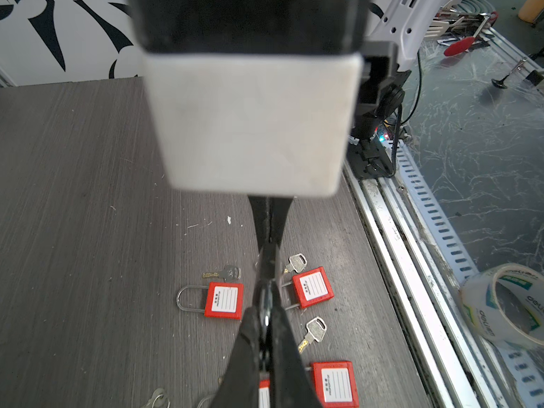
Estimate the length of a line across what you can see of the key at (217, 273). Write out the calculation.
True size ≈ 5.3 cm
Edge pixels: (203, 273), (240, 273)
Size in pixels = 240 - 203 = 37 px
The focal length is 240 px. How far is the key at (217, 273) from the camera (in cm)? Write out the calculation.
Distance = focal length * true size / size in pixels = 240 * 5.3 / 37 = 34.4 cm
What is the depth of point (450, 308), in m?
0.316
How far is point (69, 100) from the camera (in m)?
0.513
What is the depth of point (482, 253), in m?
0.352
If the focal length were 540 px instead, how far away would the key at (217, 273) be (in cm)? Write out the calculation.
Distance = focal length * true size / size in pixels = 540 * 5.3 / 37 = 77.4 cm
